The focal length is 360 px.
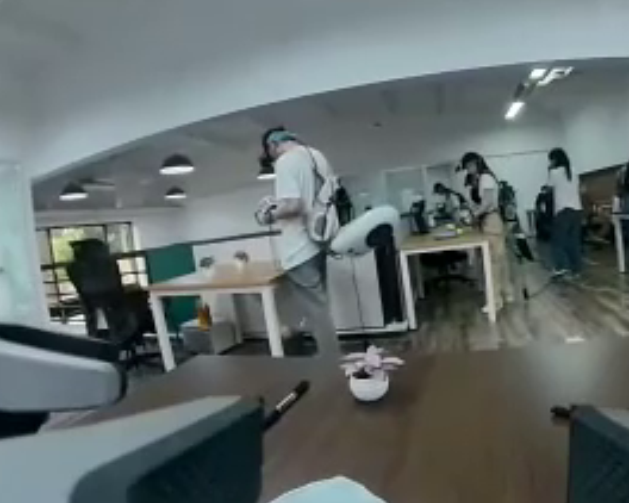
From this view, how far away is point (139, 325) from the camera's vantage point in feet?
9.536

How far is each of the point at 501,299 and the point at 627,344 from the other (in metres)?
2.792

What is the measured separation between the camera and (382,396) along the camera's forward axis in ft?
1.823

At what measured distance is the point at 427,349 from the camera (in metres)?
2.457

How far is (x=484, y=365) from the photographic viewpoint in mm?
569

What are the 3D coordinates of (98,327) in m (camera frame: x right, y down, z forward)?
(-1.729, 0.603, 2.788)

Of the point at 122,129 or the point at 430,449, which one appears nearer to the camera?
the point at 430,449

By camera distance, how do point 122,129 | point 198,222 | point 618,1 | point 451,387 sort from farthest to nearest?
point 198,222 > point 122,129 > point 618,1 > point 451,387

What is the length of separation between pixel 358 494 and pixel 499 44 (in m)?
3.020

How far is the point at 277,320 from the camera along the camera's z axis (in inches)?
87.54

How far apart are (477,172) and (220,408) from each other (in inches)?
133.81

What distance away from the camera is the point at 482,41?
2.318m

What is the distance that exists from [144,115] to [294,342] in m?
2.772

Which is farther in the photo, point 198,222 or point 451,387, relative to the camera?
point 198,222

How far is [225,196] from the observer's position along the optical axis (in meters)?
4.946

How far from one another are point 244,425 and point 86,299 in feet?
10.499

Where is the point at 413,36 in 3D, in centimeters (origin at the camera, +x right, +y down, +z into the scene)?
(72.4, -173.2, 251.9)

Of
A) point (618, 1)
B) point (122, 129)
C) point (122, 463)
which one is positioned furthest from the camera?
point (122, 129)

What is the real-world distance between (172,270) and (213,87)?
1.759 m

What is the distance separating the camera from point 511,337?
229.5 centimetres

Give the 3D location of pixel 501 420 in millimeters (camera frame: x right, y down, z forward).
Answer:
(235, 230, 407)

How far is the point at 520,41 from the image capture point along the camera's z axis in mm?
2200

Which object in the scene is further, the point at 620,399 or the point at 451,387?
the point at 451,387
